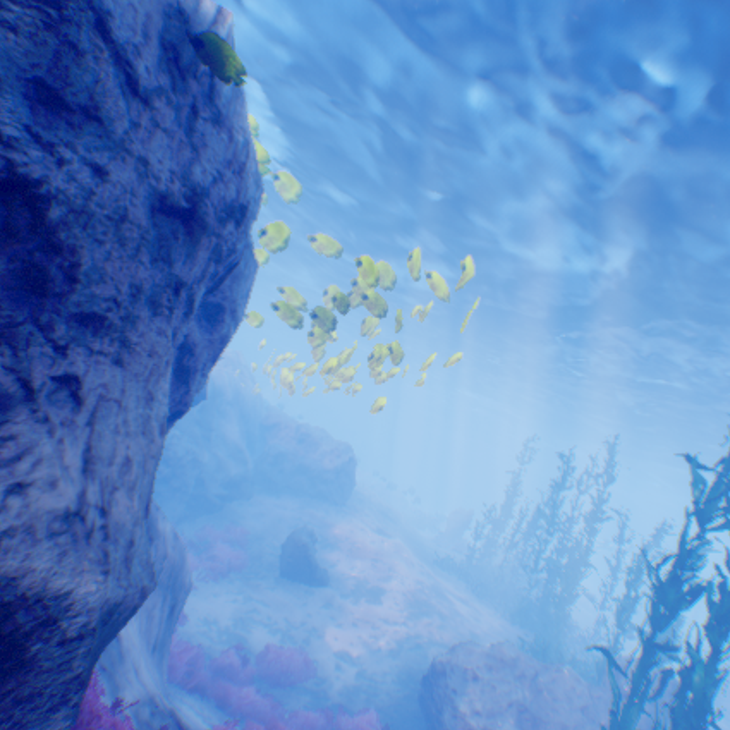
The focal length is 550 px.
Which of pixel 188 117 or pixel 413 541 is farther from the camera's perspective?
pixel 413 541

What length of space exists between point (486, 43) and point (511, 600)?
20661 millimetres

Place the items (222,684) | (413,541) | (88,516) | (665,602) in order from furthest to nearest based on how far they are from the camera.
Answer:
(413,541)
(222,684)
(665,602)
(88,516)

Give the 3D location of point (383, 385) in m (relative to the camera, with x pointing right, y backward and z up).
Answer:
(2.92, -79.99, -2.81)

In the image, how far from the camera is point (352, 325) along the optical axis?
4802 cm

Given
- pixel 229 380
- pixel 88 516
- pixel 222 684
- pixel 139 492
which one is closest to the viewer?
pixel 88 516

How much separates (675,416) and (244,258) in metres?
30.8

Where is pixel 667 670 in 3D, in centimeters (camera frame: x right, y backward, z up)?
(529, -957, -531)

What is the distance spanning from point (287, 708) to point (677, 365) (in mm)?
20849

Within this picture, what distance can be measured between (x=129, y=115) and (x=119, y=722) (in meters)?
5.61

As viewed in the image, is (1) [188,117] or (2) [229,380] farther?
(2) [229,380]

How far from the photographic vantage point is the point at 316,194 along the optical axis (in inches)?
944

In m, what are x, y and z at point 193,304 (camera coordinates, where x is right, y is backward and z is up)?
(-1.83, -5.97, 0.66)

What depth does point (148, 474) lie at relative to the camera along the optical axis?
5161mm

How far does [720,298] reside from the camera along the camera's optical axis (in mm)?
17095

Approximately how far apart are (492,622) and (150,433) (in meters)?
18.1

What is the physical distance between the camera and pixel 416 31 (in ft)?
40.3

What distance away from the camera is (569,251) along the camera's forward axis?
18.7 m

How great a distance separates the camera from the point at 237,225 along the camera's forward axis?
6.12 meters

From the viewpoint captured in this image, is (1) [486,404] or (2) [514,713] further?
(1) [486,404]

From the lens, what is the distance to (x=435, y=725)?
12.5 m

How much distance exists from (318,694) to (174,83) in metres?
13.8

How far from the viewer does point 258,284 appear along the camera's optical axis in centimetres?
4932
